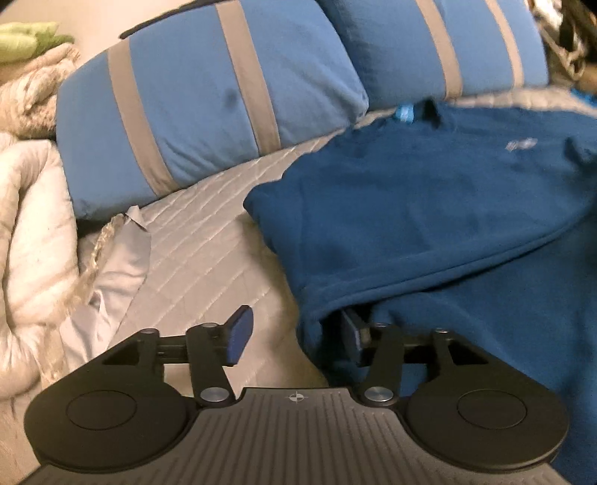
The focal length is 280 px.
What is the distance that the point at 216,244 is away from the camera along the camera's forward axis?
305 mm

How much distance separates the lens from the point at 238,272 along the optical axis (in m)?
0.26

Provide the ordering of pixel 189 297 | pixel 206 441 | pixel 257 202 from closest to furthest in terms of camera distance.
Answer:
pixel 206 441, pixel 189 297, pixel 257 202

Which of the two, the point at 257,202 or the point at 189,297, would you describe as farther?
the point at 257,202

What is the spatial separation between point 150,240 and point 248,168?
0.630 feet

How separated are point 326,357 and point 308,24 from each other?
499 mm

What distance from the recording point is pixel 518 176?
0.21 metres

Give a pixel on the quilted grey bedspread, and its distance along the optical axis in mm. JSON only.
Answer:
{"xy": [194, 238], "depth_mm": 329}

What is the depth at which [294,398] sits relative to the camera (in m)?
0.06

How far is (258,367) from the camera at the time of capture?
0.17 meters

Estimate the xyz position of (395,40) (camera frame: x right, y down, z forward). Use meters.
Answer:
(0.176, -0.374, 0.367)

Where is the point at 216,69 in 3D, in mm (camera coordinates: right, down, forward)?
(-125, -282, 357)

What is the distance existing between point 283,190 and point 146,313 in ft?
0.63

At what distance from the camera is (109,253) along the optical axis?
332 mm

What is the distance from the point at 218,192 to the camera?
16.03 inches

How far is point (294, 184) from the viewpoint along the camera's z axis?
0.29 meters

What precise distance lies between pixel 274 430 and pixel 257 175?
0.40 m

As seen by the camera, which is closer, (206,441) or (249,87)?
(206,441)
